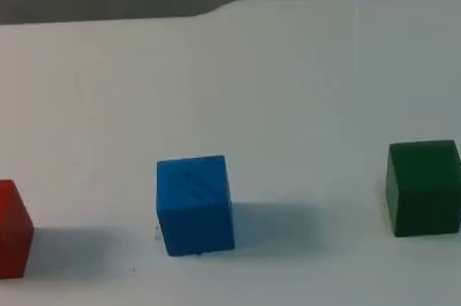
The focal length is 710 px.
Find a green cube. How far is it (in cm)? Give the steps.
Pixel: (425, 187)
Edge pixels: (423, 142), (429, 234)
Size in pixels = sqrt((429 - 423)^2 + (234 - 142)^2) = 92 px
Physical size: about 6.8 cm
Distance = focal length * physical size / size in pixels = 710 * 6.8 / 92 = 52.5 cm
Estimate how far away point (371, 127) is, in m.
0.61
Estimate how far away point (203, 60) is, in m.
0.69
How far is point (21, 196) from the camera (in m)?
0.57
